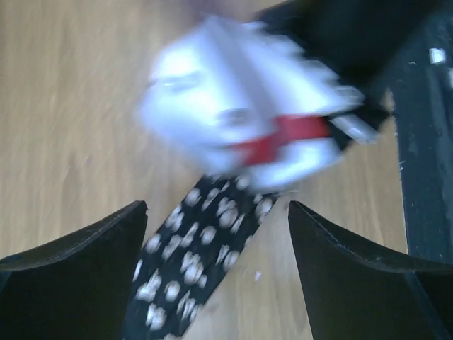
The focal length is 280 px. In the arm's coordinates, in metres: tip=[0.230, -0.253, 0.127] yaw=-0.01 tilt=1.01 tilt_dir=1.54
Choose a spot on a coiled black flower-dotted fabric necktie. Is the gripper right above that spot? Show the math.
Coiled black flower-dotted fabric necktie: at (187, 258)
Where the gripper would land: (218, 210)
Offset right in the image ≈ -0.028 m
Offset up in the image ≈ -0.042 m
Image right, in the arm's axes = (cos(yaw), sin(yaw)) = (cos(-0.01), sin(-0.01)) = (1.000, -0.010)
Image up, in the arm's axes = (-sin(yaw), cos(yaw)) = (0.010, 1.000)
Move = offset right × image right + offset up × image up = -0.028 × (1.000, -0.010) + (-0.042) × (0.010, 1.000) = (-0.028, -0.042) m
Target = tip + move = (0.230, -0.253) + (-0.028, -0.042) = (0.202, -0.295) m
Distance to move = √((-0.028)² + (-0.042)²) = 0.050 m
Lined up (within 0.02 m)? 0.050 ≥ 0.02, so no
